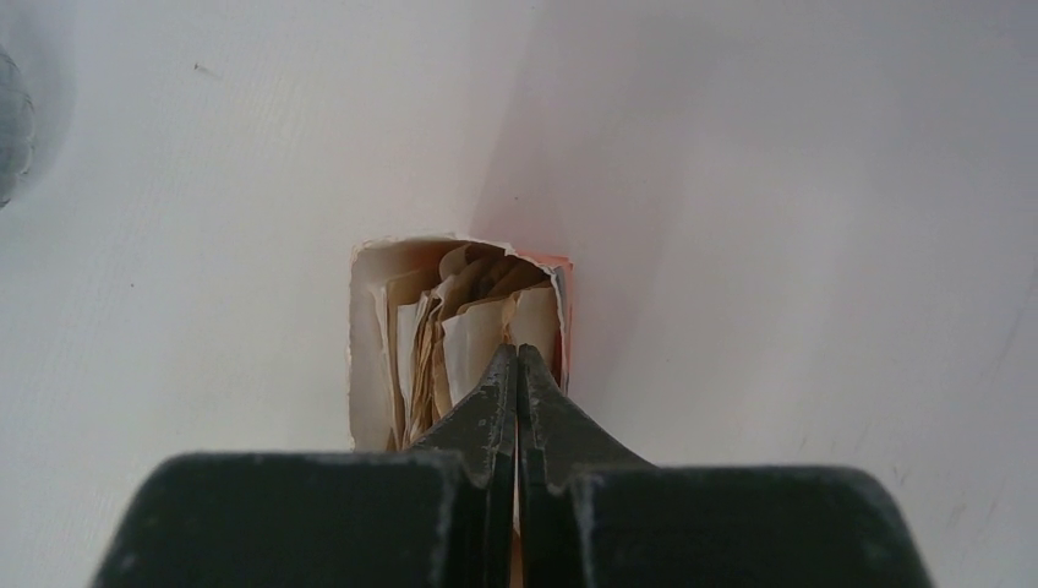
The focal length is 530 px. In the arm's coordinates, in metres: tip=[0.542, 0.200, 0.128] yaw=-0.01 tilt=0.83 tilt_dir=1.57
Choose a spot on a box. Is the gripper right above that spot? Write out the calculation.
Box: at (370, 368)
Going straight down, the gripper lands at: (521, 313)
Gap right in the picture ≈ -0.039 m
Gap up in the picture ≈ -0.002 m
Picture right, in the arm's axes = (cos(yaw), sin(yaw)) = (cos(-0.01), sin(-0.01)) = (1.000, -0.010)
Picture up, in the arm's axes = (-sin(yaw), cos(yaw)) = (0.010, 1.000)
Move = gap right × picture right + gap up × picture up = -0.039 × (1.000, -0.010) + (-0.002) × (0.010, 1.000) = (-0.039, -0.002) m
Target = tip + move = (0.542, 0.200) + (-0.039, -0.002) = (0.503, 0.198) m
Length of the move = √((-0.039)² + (-0.002)²) = 0.039 m
Lined up (within 0.02 m)? 0.039 ≥ 0.02, so no
